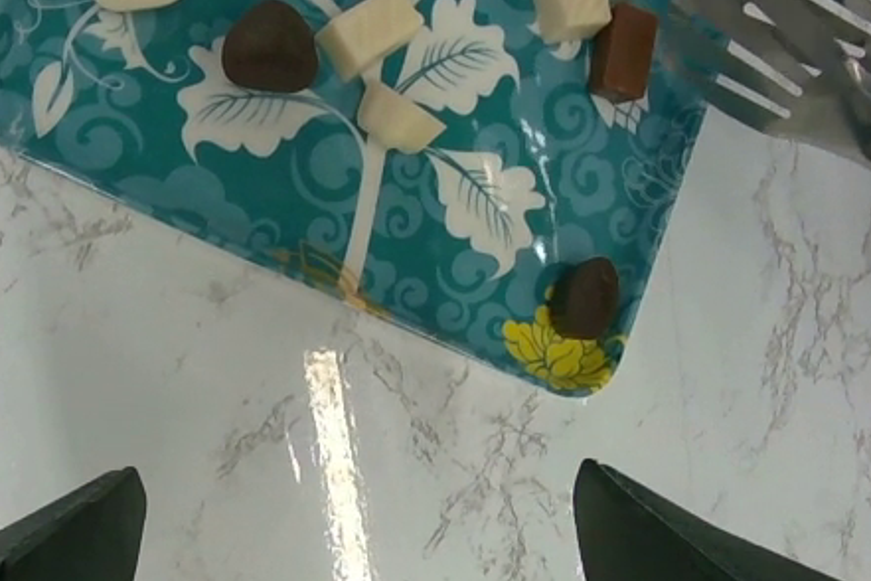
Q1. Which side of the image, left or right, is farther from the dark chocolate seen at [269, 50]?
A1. right

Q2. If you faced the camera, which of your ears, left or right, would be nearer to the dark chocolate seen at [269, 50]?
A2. right

